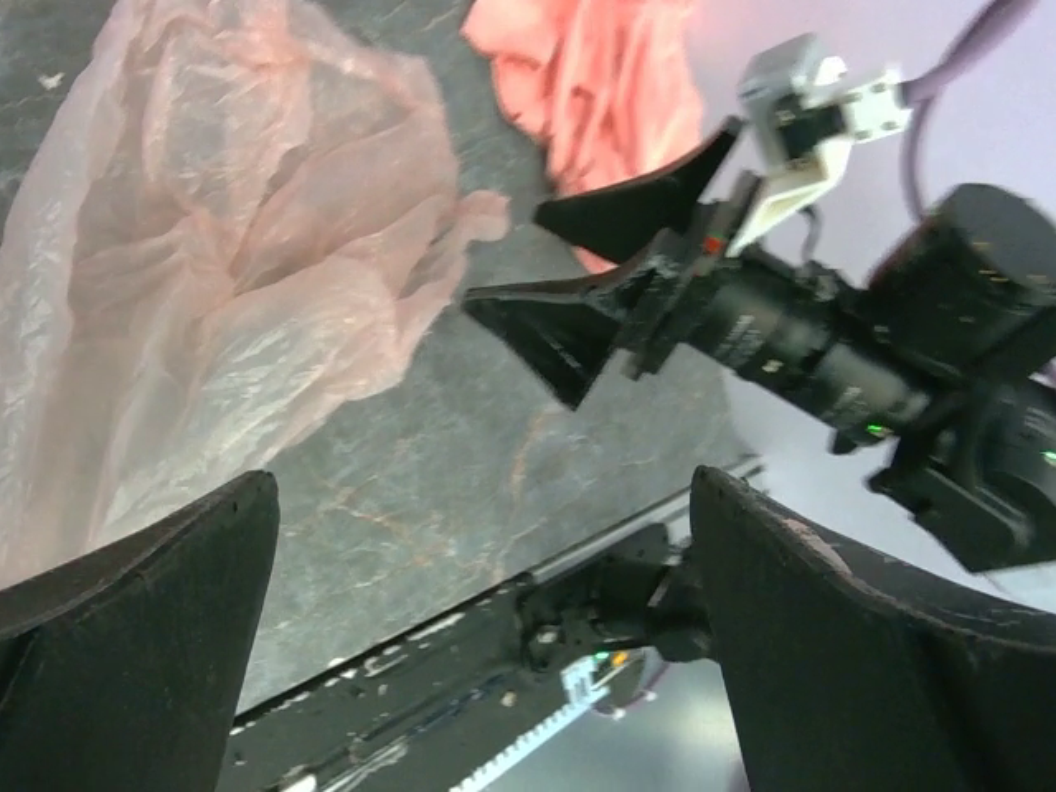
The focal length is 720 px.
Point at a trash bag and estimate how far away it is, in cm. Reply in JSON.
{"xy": [243, 223], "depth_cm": 36.1}
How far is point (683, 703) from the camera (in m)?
0.681
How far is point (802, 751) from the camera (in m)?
0.096
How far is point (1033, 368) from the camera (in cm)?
27.6
